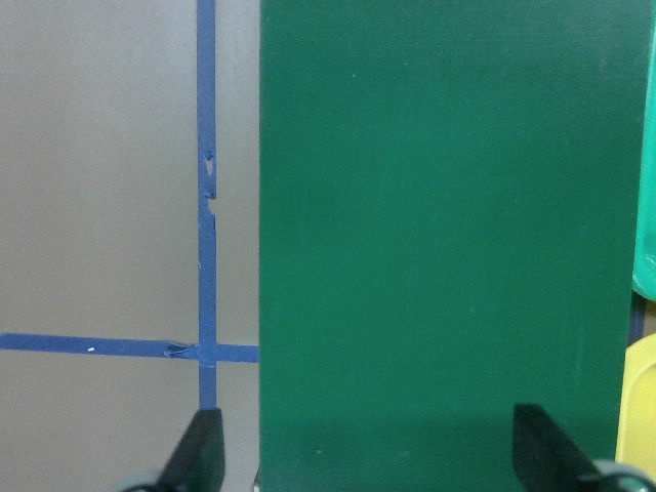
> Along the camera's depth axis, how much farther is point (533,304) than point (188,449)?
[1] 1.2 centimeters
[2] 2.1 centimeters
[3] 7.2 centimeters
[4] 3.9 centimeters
[3] 7.2 centimeters
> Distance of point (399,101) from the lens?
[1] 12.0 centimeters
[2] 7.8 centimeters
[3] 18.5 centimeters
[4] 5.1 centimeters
[3] 18.5 centimeters
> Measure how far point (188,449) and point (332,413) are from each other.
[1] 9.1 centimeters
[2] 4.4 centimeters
[1] 9.1 centimeters
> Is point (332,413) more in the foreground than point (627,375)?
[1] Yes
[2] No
[1] Yes
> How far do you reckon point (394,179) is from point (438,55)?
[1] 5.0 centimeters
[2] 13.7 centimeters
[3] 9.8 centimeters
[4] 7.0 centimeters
[1] 5.0 centimeters
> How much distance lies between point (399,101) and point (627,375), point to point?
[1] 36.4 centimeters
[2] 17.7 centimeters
[2] 17.7 centimeters
